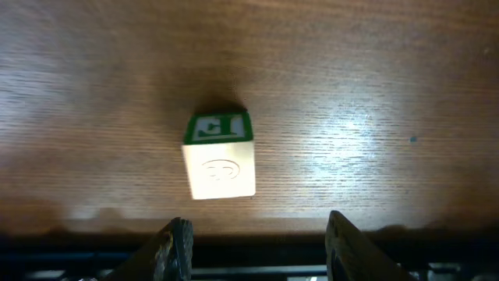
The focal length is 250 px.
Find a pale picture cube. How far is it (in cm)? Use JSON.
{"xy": [217, 147], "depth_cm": 10.6}
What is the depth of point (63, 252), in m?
0.171
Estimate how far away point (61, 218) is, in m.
0.162
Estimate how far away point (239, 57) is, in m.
0.118
